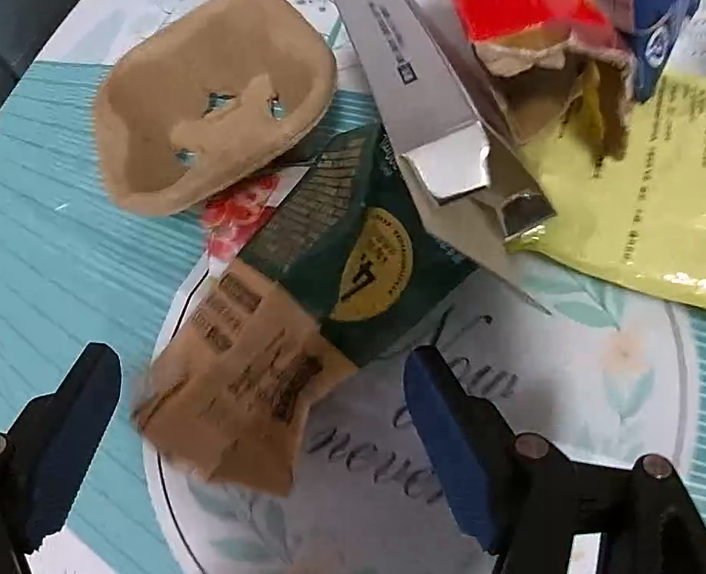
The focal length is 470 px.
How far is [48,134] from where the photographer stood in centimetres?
26.1

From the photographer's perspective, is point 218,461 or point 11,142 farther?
point 11,142

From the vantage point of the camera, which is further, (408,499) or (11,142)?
(11,142)

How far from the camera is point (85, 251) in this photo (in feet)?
0.720

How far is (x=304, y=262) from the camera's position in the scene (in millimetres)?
130

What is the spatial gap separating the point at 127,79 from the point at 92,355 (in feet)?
0.524

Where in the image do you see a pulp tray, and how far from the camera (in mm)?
[208,107], 219 mm

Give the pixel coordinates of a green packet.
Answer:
(370, 245)

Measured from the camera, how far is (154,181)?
19.2 cm

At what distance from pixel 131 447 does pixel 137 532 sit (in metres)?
0.039

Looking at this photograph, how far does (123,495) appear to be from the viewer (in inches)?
6.78

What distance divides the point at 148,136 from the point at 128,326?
0.091m

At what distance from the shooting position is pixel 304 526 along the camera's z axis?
15.8 cm

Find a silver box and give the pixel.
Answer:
(416, 76)

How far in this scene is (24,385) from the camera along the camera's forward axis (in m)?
0.199

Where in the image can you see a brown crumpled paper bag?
[247,392]

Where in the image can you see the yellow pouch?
(693, 176)

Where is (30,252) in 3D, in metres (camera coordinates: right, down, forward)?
(-0.185, -0.015, 0.229)

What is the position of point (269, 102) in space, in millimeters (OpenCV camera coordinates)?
(-38, -87, 211)

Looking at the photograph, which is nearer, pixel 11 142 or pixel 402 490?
pixel 402 490

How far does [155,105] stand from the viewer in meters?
0.205

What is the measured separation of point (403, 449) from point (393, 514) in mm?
24
